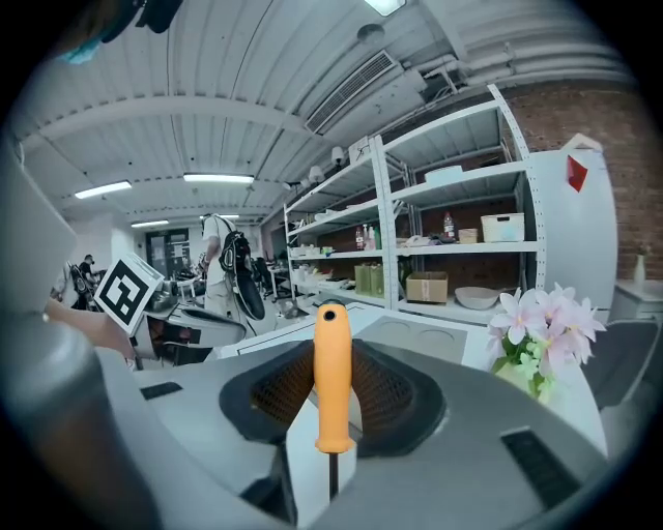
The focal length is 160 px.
Is the point at <271, 302> less than 6.2 ft out from the lens?

No.

Is the point at <405, 245> less than 2 ft out from the lens?

No.

Is the point at <265, 159> less than 3.4 ft out from the lens?

No.

Is the point at <352, 317> less than 0.81 ft out from the lens?

No.

Is the point at <424, 214> less than 9 ft out from the lens?

Yes.

Is the point at <193, 249> less than 30 ft out from the lens?

Yes.

Tell me how far it is between the point at <405, 245> and the point at <352, 317>. (Unit: feet)

Roughly 2.5 ft.

